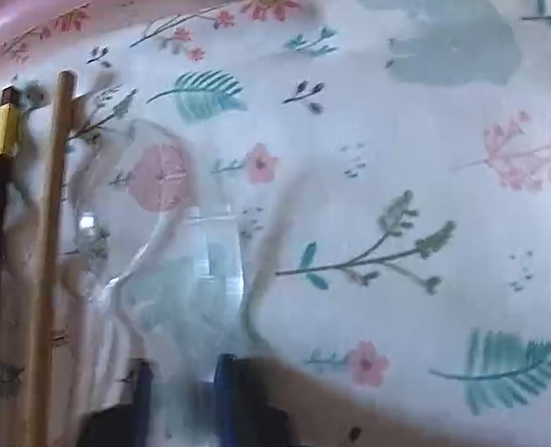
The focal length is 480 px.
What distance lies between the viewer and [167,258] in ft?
0.437

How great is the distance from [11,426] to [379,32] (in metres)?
0.178

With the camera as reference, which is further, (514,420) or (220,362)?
(220,362)

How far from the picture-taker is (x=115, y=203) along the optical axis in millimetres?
144

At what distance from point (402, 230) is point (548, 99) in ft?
0.163

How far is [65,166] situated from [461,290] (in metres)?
0.127

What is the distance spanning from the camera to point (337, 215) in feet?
0.386

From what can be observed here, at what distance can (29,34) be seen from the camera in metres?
0.177

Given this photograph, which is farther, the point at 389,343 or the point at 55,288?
the point at 55,288

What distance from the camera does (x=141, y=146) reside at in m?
0.144

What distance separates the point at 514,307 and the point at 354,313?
38 millimetres

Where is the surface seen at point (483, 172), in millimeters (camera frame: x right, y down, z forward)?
(49, -12, 105)

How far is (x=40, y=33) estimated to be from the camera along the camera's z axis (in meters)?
0.174

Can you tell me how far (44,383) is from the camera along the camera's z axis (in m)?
0.133

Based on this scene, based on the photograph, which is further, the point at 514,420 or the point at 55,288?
the point at 55,288

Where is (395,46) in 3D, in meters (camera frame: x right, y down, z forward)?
(0.033, -0.047, 0.120)

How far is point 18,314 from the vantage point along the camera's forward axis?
15.2 cm
